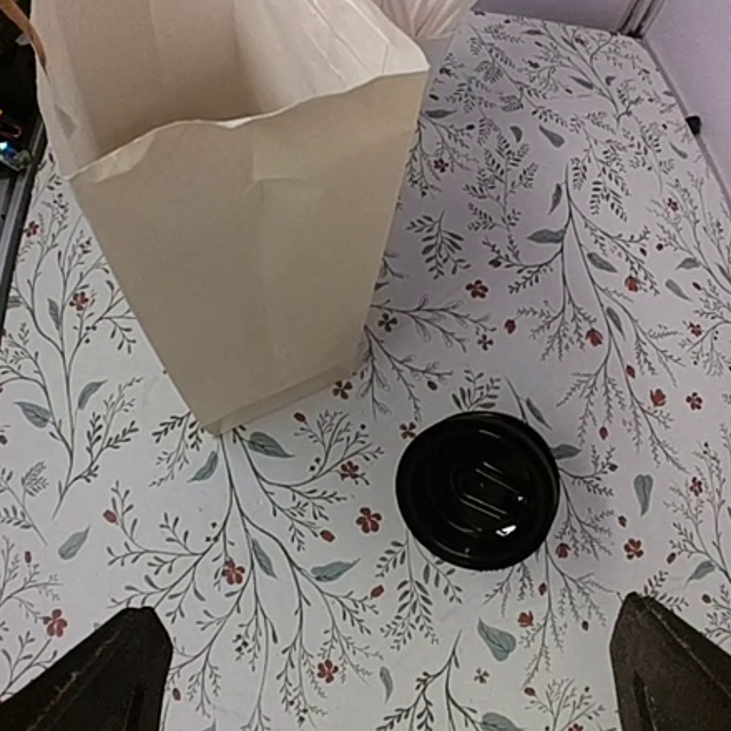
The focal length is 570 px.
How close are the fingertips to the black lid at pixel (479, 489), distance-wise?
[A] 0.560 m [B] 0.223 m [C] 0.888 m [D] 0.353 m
[B]
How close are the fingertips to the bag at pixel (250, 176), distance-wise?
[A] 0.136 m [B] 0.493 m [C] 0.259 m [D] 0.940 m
[A]
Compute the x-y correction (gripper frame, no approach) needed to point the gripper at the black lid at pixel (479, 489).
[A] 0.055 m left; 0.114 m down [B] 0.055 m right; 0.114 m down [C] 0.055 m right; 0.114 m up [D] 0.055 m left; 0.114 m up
[B]
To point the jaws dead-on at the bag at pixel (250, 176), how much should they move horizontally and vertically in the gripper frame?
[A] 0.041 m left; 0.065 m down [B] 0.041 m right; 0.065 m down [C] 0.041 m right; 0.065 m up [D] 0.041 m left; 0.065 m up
[D]
